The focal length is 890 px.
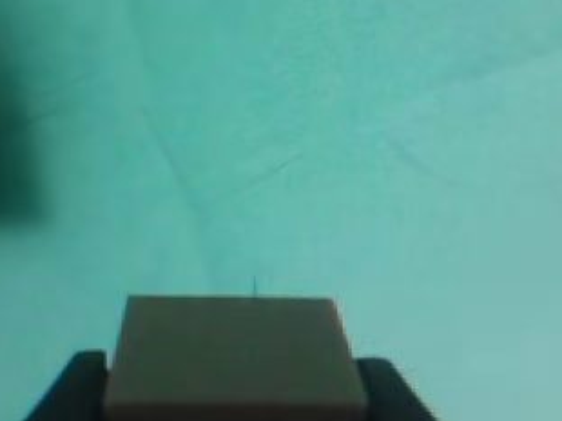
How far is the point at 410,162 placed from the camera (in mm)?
208

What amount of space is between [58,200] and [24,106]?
0.022 meters

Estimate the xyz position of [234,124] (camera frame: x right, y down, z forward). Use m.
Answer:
(-0.010, -0.020, 0.201)

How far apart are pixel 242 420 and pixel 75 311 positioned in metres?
0.109

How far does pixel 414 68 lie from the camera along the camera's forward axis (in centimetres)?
20.6

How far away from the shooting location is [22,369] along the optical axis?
0.198m

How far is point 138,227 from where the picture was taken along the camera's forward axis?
0.199 meters

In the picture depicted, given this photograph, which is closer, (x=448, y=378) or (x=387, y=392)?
(x=387, y=392)

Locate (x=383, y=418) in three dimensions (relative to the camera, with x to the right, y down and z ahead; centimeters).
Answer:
(1.1, 2.3, 10.0)

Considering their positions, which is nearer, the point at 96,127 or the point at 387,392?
the point at 387,392

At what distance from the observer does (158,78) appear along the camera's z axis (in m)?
0.197

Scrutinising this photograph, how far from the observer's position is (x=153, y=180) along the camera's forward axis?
19.9cm

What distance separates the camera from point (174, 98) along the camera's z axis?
0.198 m

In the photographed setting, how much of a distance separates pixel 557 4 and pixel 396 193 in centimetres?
5.8

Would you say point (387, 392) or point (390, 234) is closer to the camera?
point (387, 392)

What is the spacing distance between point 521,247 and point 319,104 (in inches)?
2.33

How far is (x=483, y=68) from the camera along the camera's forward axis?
0.686 ft

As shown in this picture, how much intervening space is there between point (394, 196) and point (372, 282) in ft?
0.067

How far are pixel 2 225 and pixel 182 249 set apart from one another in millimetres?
40

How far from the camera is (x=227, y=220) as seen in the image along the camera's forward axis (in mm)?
203

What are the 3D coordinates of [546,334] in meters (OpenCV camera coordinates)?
(0.063, 0.029, 0.219)
